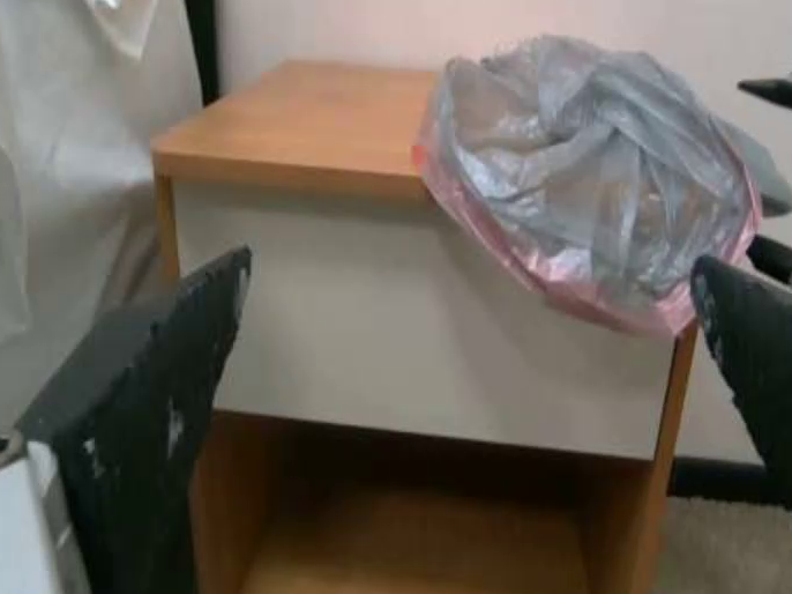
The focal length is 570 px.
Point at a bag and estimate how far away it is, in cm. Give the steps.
Location: (563, 148)
Edges: (508, 269), (665, 70)
Size in pixels = √((665 − 508)² + (269 − 70)²) = 253 px
True size ≈ 16.6 cm
Depth = focal length × true size / size in pixels = 570 × 16.6 / 253 = 37.4 cm
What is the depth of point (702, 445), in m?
0.778
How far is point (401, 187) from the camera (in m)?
0.359
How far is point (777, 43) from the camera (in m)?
0.629
